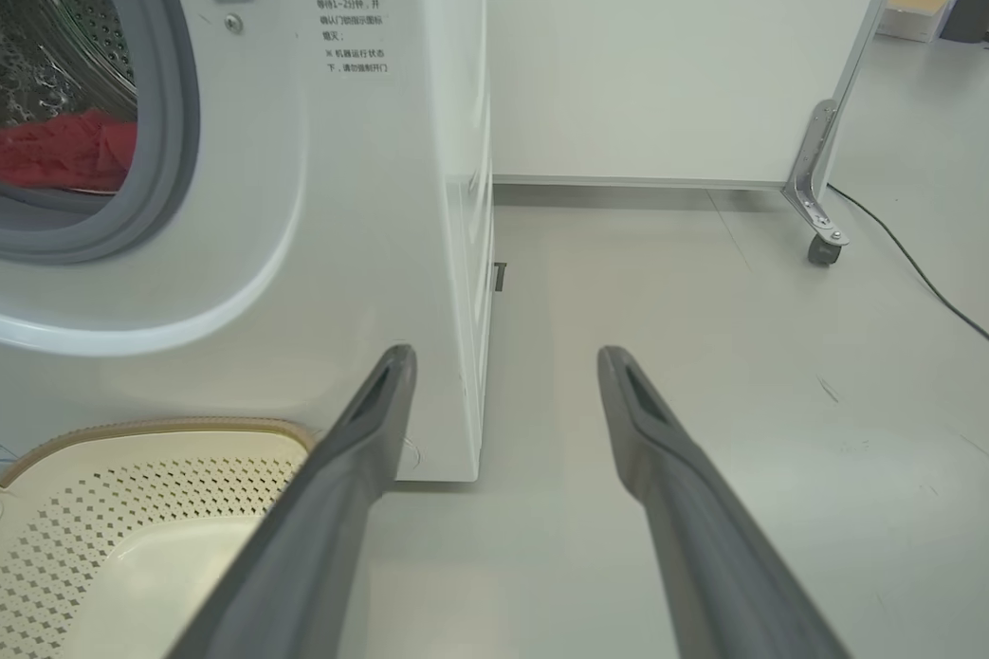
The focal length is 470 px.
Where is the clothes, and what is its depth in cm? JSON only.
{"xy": [52, 152], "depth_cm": 33.1}
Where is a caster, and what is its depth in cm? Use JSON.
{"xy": [824, 251], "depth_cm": 76.9}
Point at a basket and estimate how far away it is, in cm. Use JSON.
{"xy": [119, 536], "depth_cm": 43.9}
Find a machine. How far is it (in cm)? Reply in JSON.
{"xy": [337, 213], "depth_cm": 26.0}
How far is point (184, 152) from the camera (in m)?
0.256
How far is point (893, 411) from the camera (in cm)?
55.6
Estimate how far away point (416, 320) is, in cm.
31.3
